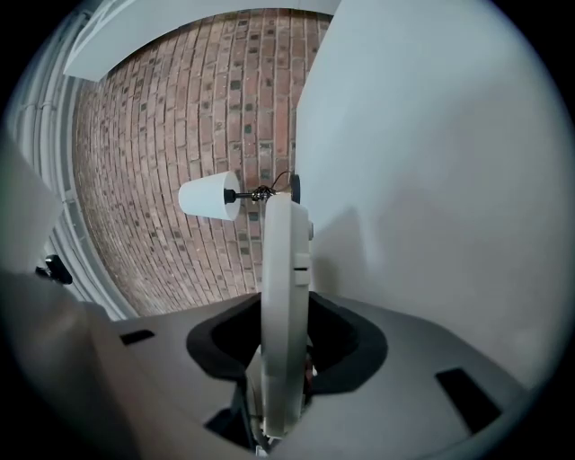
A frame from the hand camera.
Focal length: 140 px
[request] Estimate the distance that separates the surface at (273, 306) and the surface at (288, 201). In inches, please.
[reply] 2.6
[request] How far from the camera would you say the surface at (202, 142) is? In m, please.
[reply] 0.422
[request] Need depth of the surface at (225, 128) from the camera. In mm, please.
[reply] 412
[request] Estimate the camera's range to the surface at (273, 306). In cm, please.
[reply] 7.2
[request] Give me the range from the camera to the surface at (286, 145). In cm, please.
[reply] 45.4
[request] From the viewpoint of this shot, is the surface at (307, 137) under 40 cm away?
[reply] Yes.
